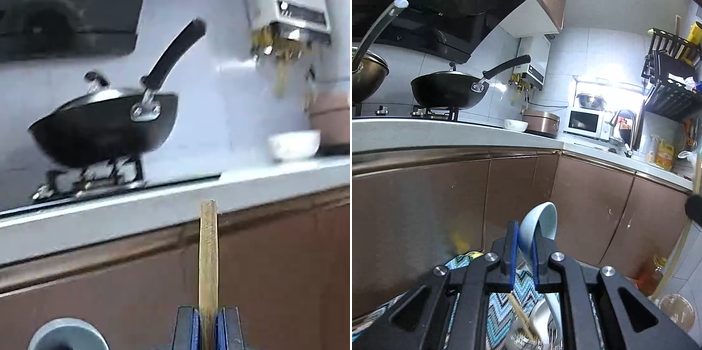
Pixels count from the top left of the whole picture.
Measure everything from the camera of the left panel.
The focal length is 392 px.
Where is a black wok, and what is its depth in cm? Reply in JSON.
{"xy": [104, 130], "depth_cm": 67.8}
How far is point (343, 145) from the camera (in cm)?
126.8
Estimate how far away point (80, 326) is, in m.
0.220
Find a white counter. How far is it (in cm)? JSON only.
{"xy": [135, 206], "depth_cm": 49.5}
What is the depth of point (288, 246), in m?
0.675
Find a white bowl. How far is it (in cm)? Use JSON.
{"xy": [293, 145], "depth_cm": 122.6}
